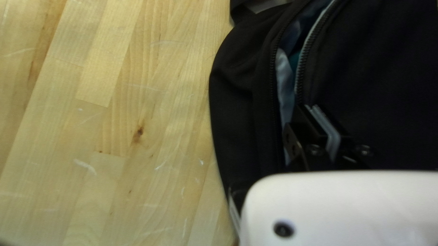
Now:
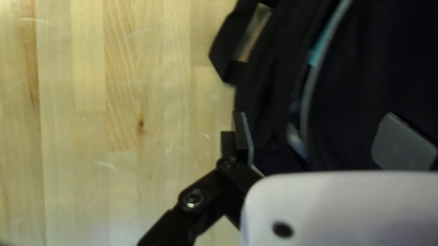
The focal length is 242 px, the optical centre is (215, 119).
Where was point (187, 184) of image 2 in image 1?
[167, 210]
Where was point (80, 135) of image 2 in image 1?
[70, 126]
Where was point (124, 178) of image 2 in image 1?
[101, 187]
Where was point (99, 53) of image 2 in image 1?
[121, 48]
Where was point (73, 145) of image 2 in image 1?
[58, 134]
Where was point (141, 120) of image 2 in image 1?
[141, 128]
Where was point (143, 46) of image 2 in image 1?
[166, 57]
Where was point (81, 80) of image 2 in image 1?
[93, 69]
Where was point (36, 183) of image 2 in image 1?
out of view
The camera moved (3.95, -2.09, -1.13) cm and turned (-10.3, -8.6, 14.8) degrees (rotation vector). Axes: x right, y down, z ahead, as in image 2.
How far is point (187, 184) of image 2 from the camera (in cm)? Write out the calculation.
Match in image 1: (167, 210)
Lens distortion: small
With the camera's turn undone = (167, 210) rotated by (10.3, 8.6, -14.8) degrees = (223, 167)
Disparity in x = 223 − 187 = 36 px
Pixels from centre = 223 − 215 = 8 px
Depth = (focal length × move right − pixels from centre × move ahead) / disparity = (242 × 3.95 − 8 × (-1.13)) / 36 = (955.9 − (-9.04)) / 36 = 964.94 / 36 = 26.8 cm
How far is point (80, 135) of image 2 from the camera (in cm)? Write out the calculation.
Match in image 1: (70, 126)
Lens distortion: small
With the camera's turn undone = (70, 126) rotated by (10.3, 8.6, -14.8) degrees = (116, 114)
Disparity in x = 116 − 80 = 36 px
Pixels from centre = 116 − 215 = -99 px
Depth = (focal length × move right − pixels from centre × move ahead) / disparity = (242 × 3.95 − (-99) × (-1.13)) / 36 = (955.9 − 111.87) / 36 = 844.03 / 36 = 23.4 cm
